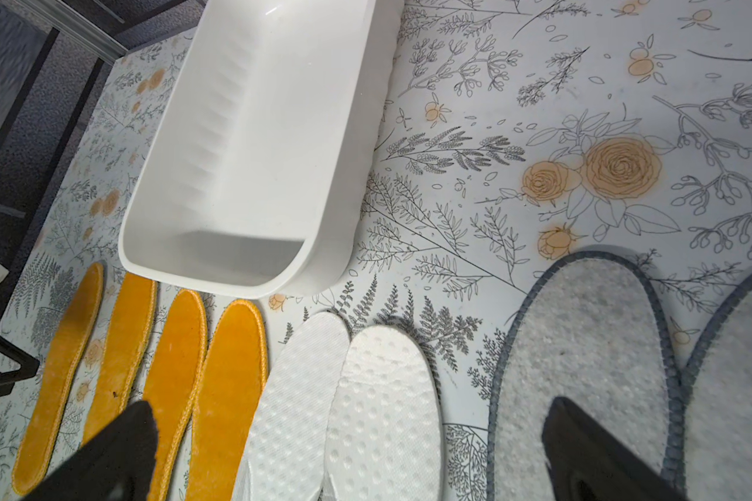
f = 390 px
Q: How distant is the orange insole near [233, 376] from the gripper fingertips (inches)? Number only.
A: 10
